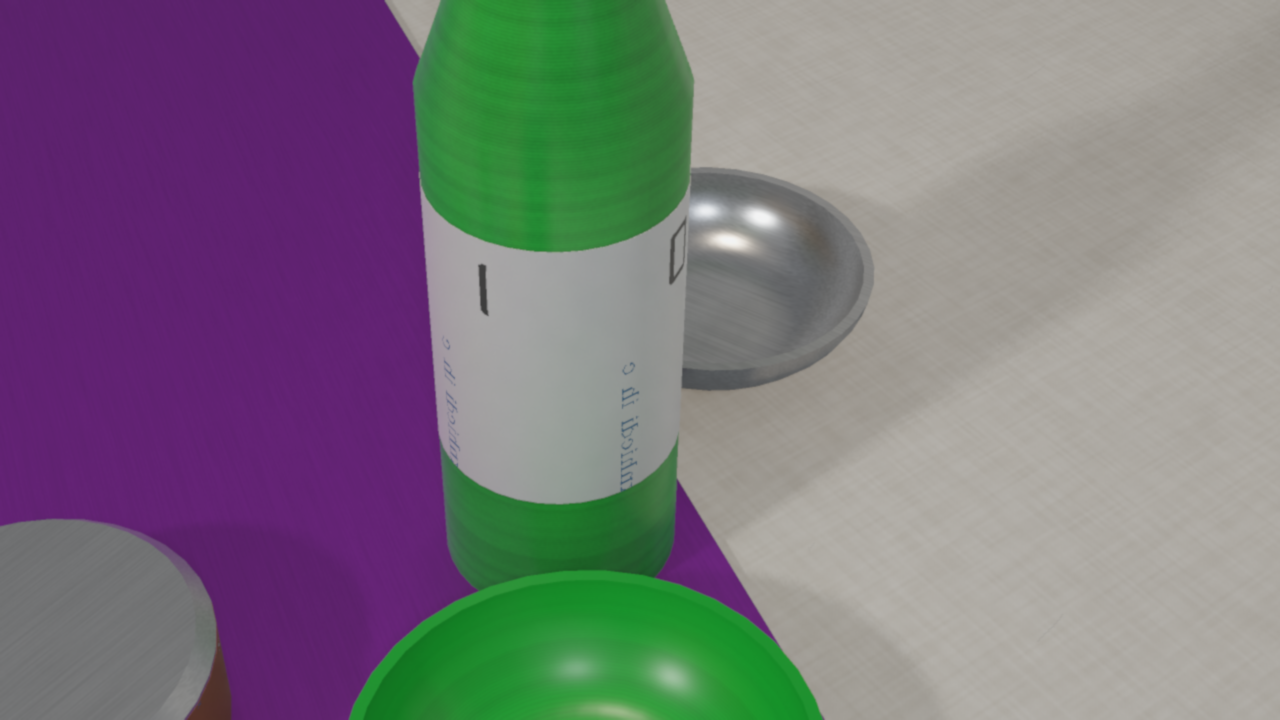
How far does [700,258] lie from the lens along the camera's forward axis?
1.834 ft

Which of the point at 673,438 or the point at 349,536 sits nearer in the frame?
the point at 673,438

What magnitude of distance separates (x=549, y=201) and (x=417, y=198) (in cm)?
22.3

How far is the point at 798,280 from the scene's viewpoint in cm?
54.9

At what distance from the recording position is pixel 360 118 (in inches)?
24.49

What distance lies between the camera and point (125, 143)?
608 millimetres

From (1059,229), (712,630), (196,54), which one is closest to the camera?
(712,630)

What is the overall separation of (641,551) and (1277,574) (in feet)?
0.551

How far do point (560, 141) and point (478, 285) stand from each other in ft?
0.144

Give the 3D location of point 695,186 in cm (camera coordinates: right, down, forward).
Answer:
(1.7, -5.4, 56.1)

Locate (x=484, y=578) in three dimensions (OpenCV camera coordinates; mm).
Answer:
(-39, 55, 456)

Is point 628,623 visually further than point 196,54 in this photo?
No

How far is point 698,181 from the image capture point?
560mm

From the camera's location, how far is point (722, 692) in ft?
1.381

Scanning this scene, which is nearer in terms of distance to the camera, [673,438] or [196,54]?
[673,438]

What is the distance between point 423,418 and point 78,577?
0.120 metres

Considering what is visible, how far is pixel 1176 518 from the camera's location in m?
0.490

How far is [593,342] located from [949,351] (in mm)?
174

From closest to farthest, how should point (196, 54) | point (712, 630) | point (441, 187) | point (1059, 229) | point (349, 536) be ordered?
point (441, 187), point (712, 630), point (349, 536), point (1059, 229), point (196, 54)

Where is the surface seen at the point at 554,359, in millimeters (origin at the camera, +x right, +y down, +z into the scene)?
(-19, 0, 400)

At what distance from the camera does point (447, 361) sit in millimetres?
418

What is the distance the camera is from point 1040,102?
642 millimetres

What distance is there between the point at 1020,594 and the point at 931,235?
152 mm
